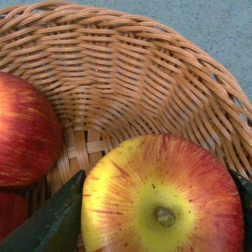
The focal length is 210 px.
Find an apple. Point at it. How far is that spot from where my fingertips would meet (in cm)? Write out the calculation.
Where the fingertips would meet: at (152, 173), depth ≈ 10.2 cm
Apple: at (163, 178), depth ≈ 7.7 cm
Forward = object depth - fingertip depth = 7.7 - 10.2 = -2.5 cm
Right of the fingertips ≈ 0.2 cm
Down from the fingertips ≈ -0.3 cm
Straight-line distance = √(forward² + right² + down²) = √((-2.5)² + 0.2² + (-0.3)²) = 2.5 cm
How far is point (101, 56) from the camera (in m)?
0.159
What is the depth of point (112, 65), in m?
0.165
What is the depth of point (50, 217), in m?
0.067
